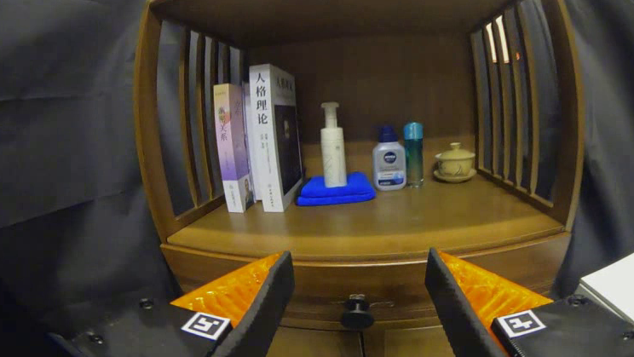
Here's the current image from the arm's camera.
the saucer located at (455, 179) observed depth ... 490 mm.
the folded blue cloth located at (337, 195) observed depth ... 463 mm.
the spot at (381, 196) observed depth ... 478 mm.
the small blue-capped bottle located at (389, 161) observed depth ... 485 mm.
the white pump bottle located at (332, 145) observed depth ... 503 mm.
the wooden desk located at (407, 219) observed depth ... 371 mm.
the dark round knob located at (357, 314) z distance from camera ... 262 mm.
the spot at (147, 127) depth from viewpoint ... 310 mm.
